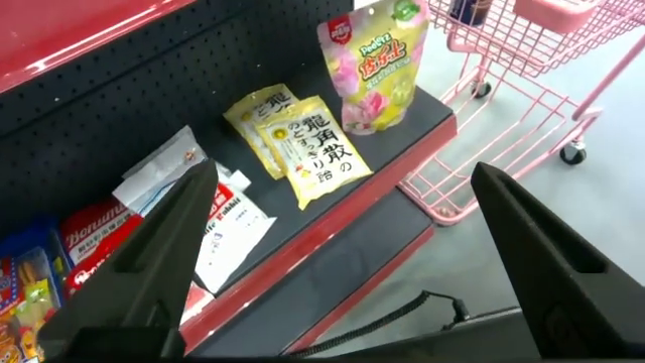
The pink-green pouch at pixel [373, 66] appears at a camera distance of 0.50 m.
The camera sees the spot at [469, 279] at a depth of 0.97 m.
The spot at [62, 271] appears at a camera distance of 0.48 m.
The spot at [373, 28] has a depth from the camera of 0.47 m.
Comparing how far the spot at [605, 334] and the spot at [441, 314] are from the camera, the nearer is the spot at [605, 334].
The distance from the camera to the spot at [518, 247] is 0.10 m.
